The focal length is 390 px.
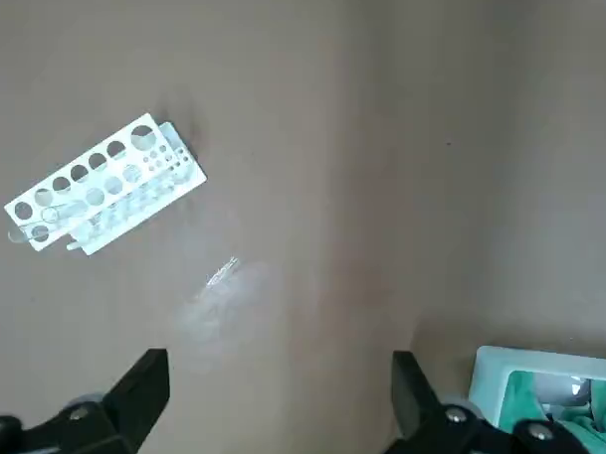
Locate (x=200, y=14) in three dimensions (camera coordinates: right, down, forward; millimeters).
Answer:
(-144, -300, 544)

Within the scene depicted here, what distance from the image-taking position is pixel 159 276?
1.966 feet

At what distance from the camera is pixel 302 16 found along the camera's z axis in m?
0.549

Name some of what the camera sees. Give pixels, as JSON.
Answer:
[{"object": "thin clear test tube", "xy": [28, 233]}]

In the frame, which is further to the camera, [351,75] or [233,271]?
[233,271]

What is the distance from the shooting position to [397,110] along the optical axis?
0.573m

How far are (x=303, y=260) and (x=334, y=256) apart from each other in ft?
0.159

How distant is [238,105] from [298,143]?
4.03 inches

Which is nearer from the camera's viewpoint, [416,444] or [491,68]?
[416,444]

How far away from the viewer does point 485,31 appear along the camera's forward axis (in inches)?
22.03

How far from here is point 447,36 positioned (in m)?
0.559

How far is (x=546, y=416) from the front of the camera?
25.71 inches

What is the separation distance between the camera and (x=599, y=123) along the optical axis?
1.918 feet

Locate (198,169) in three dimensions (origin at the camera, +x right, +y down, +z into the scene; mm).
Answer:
(-154, -85, 572)

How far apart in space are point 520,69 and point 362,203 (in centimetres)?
30.5

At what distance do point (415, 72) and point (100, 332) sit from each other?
63.0cm

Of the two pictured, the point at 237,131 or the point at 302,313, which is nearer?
the point at 237,131

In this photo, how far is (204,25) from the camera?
54.6 centimetres
